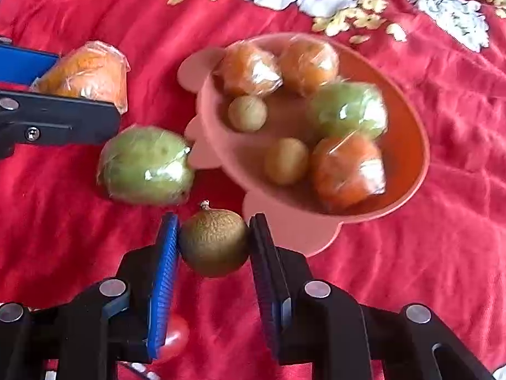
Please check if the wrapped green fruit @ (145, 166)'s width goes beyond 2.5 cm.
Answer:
Yes.
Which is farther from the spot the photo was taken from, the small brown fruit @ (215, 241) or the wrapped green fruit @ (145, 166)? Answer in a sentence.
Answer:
Of the pair the small brown fruit @ (215, 241) and the wrapped green fruit @ (145, 166), the one farther out is the wrapped green fruit.
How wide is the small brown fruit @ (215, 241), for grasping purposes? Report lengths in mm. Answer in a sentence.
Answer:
The span of the small brown fruit @ (215, 241) from edge to edge is 24 mm.
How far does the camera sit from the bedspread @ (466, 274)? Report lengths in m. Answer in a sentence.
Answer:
In camera coordinates, the bedspread @ (466, 274) has a depth of 0.130 m.
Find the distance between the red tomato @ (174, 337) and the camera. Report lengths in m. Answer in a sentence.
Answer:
The distance between the lens and the red tomato @ (174, 337) is 0.129 m.
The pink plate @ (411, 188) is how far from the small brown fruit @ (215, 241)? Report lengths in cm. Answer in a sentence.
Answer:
From the small brown fruit @ (215, 241) to the pink plate @ (411, 188) it is 11.4 cm.
